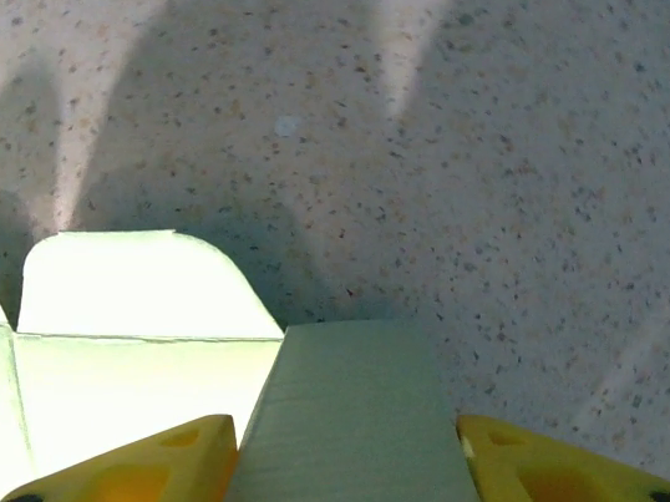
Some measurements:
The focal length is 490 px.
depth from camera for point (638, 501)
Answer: It's 6.0 centimeters away.
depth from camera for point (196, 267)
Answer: It's 16.3 centimeters away.
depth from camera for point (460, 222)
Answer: It's 17.6 centimeters away.
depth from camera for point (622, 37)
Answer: It's 16.7 centimeters away.
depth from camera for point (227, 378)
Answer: It's 18.0 centimeters away.
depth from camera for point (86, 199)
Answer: It's 17.7 centimeters away.
